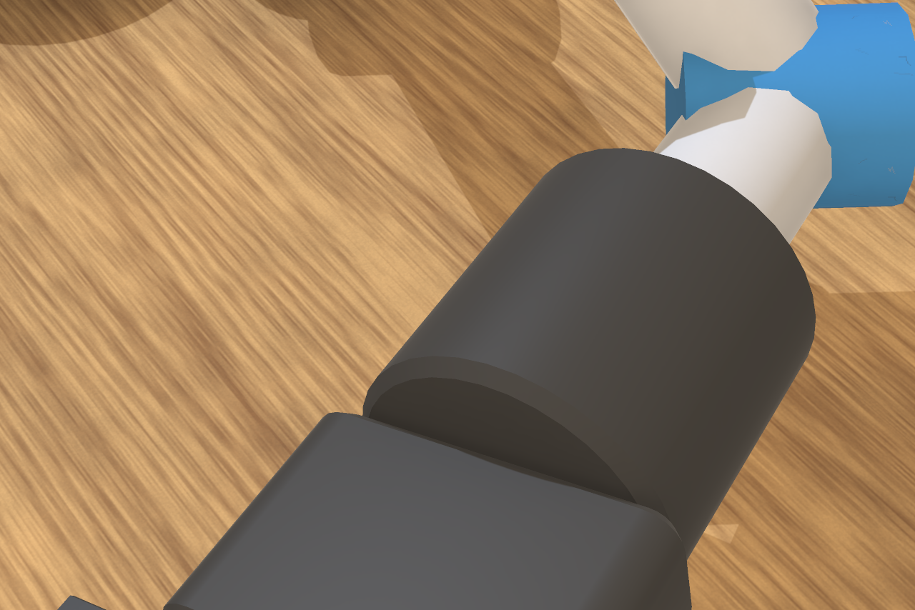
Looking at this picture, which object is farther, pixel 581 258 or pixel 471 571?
pixel 581 258

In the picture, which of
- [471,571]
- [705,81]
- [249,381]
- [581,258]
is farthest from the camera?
[249,381]

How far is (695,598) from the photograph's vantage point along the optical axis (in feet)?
1.371

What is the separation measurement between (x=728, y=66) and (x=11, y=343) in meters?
0.224

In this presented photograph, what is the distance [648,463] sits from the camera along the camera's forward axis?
0.312m

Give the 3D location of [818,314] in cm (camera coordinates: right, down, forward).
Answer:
(10.5, 0.3, 47.3)

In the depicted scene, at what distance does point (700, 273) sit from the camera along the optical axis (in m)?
0.337

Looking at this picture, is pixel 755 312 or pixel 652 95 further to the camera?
pixel 652 95

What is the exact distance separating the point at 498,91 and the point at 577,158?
0.172 meters

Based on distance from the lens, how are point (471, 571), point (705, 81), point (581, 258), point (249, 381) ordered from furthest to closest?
point (249, 381) → point (705, 81) → point (581, 258) → point (471, 571)

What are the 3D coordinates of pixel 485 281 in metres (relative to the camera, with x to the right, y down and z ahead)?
(0.006, -0.005, 0.338)

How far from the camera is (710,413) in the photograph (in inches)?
12.89

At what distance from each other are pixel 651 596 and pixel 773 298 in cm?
7.9

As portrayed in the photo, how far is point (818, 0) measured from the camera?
0.556 meters

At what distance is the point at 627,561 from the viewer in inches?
11.78

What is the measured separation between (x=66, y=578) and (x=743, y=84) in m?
0.217

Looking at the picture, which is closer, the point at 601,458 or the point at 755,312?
the point at 601,458

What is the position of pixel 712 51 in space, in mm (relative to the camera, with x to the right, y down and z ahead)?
(63, -62, 400)

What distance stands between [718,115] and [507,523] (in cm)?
13.3

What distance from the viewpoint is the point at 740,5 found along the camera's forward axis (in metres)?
0.395

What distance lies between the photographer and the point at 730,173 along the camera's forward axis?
378mm

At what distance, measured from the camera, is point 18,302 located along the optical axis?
19.23 inches
